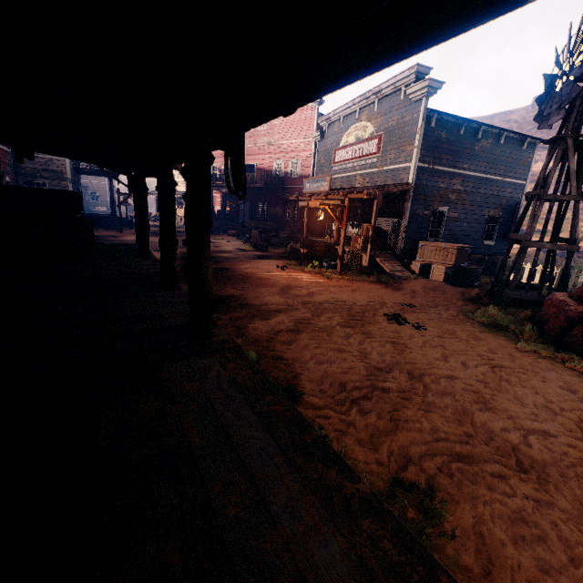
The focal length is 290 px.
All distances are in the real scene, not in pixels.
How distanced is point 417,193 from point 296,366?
11.6 m

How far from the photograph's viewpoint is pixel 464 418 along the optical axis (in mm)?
4062

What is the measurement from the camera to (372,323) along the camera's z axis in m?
7.45

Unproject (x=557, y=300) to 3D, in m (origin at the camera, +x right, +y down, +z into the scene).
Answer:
(6.30, 0.21, 6.92)

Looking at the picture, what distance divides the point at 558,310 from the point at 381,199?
7643 millimetres

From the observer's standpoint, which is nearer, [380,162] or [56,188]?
[380,162]

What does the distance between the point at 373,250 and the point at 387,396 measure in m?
11.1

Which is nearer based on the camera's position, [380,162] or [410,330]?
[410,330]

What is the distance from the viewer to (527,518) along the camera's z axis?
8.94 ft

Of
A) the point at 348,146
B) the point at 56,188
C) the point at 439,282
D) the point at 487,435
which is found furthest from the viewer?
the point at 56,188

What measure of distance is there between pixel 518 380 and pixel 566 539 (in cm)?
317

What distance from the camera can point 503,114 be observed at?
213 feet

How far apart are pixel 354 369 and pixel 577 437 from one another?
3.03 meters

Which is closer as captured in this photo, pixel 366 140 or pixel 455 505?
pixel 455 505

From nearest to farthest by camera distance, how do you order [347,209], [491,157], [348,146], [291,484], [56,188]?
[291,484] → [347,209] → [491,157] → [348,146] → [56,188]

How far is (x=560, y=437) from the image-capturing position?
150 inches

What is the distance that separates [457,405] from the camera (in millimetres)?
4301

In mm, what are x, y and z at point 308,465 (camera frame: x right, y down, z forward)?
(113, 1166, 1959)

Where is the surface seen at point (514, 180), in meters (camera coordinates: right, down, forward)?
(11.81, -5.87, 15.46)

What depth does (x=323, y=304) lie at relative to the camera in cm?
877

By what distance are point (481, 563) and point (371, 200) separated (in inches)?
605

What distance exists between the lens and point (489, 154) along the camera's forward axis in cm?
1435

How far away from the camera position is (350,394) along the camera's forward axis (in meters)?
4.41
